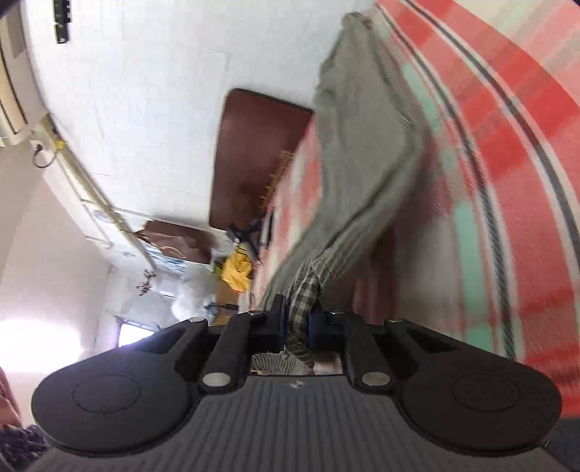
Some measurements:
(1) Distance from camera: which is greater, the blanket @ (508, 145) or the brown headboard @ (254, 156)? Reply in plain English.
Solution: It's the brown headboard.
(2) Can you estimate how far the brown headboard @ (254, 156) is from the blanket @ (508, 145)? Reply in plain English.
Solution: It's about 80.6 cm.
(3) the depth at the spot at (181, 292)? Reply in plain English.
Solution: Maybe 163.3 cm.
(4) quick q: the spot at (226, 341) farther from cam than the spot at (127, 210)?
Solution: no
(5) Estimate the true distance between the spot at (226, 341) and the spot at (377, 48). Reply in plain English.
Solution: ~39.9 cm
